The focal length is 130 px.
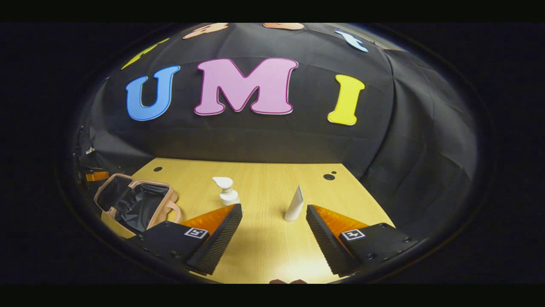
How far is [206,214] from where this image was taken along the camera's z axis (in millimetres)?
109

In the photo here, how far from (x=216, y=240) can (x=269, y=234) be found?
280mm

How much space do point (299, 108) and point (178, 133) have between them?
1.836 ft

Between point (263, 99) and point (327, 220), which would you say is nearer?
point (327, 220)

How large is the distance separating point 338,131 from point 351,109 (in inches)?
6.00

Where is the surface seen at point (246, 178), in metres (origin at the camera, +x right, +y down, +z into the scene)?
(-0.108, 0.067, 0.527)

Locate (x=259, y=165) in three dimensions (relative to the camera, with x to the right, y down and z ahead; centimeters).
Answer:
(-6.2, 1.0, 62.3)

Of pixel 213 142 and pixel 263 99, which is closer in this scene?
pixel 263 99

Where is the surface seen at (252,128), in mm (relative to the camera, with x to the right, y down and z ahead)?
(-84, -165, 507)

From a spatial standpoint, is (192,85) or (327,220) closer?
(327,220)

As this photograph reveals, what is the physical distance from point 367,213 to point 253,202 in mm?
444

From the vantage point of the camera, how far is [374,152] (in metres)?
0.65

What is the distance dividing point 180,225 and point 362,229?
0.15 metres

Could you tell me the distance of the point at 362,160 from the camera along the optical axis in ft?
2.24

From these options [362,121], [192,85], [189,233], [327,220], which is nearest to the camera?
[189,233]

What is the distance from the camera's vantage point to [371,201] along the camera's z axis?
0.42m

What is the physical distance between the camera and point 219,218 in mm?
106

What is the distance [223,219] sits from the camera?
0.342 ft

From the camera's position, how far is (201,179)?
0.48 meters

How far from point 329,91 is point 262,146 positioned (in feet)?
1.34

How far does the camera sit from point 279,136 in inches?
21.52

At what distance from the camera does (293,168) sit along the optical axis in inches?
24.58

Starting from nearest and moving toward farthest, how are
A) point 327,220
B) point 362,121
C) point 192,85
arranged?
point 327,220 → point 192,85 → point 362,121
